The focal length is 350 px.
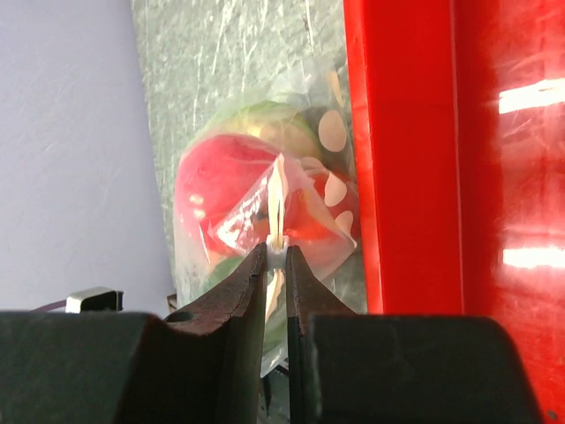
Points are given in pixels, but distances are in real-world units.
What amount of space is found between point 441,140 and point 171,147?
1.699ft

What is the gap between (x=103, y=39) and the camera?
2.247 ft

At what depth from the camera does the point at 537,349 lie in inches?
7.85

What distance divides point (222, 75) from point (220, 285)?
40.0 centimetres

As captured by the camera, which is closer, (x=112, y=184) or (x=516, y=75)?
(x=516, y=75)

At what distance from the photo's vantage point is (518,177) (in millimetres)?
193

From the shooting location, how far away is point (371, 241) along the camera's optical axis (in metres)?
0.189

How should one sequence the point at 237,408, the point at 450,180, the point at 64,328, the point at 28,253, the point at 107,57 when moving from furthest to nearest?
the point at 107,57, the point at 28,253, the point at 450,180, the point at 237,408, the point at 64,328

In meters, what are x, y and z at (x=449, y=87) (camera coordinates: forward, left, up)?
(0.210, -0.098, 0.075)

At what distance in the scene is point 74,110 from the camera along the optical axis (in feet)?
2.159

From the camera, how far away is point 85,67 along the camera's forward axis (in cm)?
66.7

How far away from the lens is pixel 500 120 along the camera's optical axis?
0.196 m

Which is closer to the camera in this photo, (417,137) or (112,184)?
(417,137)

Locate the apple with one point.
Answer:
(221, 189)

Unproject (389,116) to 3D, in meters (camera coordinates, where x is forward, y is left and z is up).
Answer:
(0.183, -0.053, 0.050)

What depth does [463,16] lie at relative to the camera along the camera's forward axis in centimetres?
20.2

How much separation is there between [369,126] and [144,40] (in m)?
0.634

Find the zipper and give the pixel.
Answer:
[277,208]

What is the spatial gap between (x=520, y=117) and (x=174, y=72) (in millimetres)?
516
